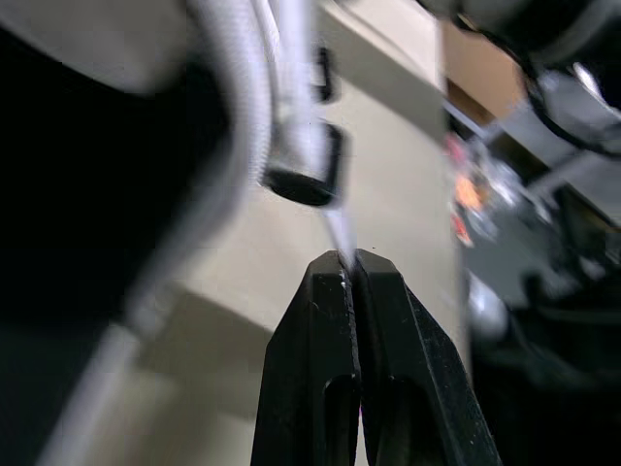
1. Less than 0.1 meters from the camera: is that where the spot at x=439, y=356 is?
yep
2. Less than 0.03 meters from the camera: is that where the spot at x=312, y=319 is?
nope
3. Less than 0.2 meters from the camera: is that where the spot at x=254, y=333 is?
yep
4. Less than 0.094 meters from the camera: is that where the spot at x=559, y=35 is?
nope
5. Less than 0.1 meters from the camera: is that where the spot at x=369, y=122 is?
nope
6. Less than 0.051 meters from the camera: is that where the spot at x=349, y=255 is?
nope
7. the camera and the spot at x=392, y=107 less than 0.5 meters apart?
yep
